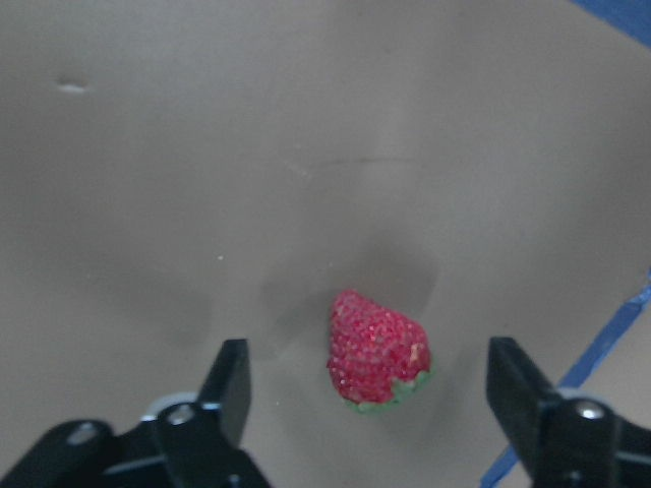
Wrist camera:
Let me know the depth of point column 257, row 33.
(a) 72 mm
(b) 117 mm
(b)
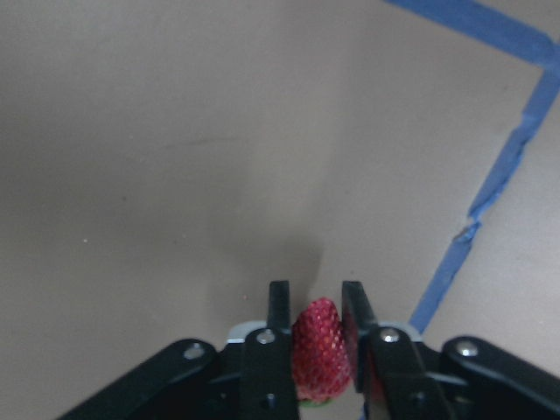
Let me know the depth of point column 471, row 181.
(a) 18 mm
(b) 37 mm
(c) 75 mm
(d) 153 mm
(d)
